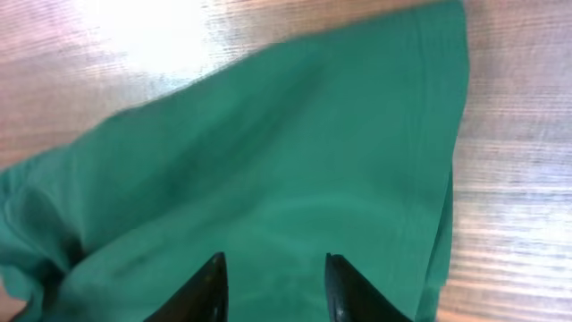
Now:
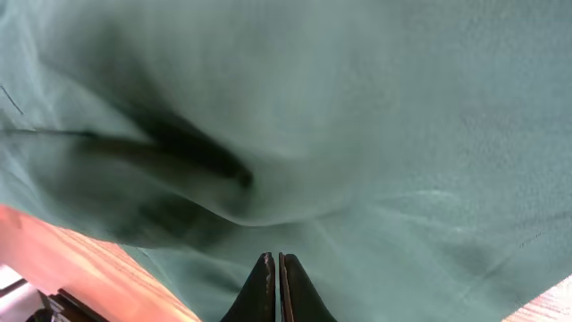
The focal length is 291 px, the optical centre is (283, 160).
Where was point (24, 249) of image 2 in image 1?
out of view
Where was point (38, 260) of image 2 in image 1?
out of view
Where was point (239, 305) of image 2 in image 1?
on the gripper
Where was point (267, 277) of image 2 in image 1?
on the gripper
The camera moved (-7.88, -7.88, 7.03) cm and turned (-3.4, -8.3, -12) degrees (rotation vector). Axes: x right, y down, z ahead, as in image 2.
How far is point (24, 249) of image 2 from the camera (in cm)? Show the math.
Match in image 1: out of view, so can't triangulate
Depth by eye ≈ 47.2 cm
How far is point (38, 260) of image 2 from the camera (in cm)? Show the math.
Match in image 1: out of view, so can't triangulate
Depth by eye ≈ 45.7 cm
